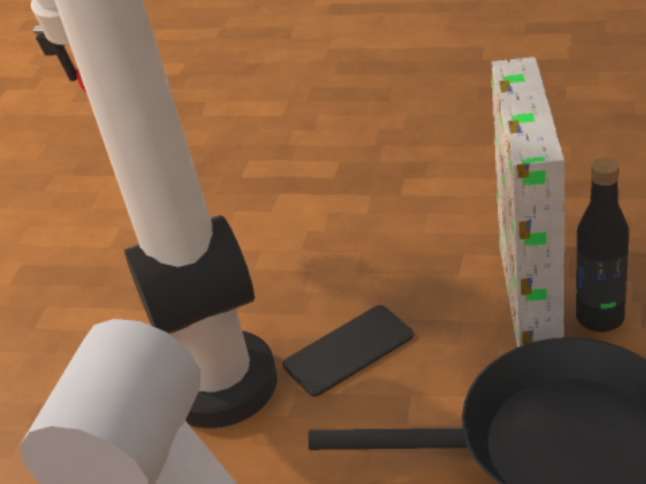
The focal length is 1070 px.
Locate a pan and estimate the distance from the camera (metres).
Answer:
(556, 426), 1.186 metres

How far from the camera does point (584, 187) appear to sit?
1.51 m

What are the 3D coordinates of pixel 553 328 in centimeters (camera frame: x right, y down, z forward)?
(27.1, 10.2, 124.2)

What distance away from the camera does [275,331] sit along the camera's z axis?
54.22 inches

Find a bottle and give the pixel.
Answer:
(602, 253)

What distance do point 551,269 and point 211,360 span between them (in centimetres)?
39.9

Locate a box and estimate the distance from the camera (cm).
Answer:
(529, 199), 112.1 cm

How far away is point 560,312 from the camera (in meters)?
1.23

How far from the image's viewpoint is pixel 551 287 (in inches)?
47.25

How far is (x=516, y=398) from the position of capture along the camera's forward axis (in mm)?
1227

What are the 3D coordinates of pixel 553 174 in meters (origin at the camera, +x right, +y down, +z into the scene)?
(0.240, -0.071, 1.099)

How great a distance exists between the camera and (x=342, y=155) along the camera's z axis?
5.445ft

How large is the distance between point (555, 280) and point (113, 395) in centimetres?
58.1

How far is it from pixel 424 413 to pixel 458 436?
94 mm

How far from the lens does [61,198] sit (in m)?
1.68

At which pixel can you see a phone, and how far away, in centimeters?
(347,350), 132.1 centimeters

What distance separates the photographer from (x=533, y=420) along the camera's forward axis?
1.20 metres
